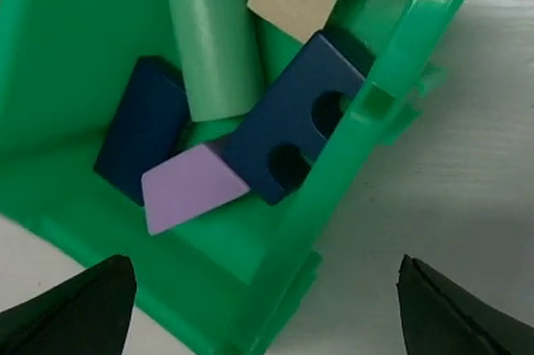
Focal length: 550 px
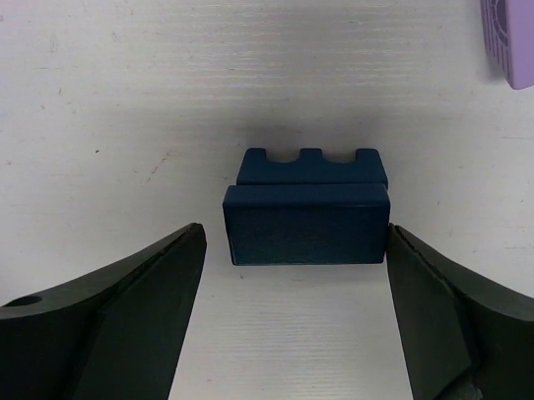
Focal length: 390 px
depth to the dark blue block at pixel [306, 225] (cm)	14.3
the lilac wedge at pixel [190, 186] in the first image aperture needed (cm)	2.5
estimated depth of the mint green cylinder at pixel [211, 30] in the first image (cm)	19.5
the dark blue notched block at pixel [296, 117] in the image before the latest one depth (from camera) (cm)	19.1
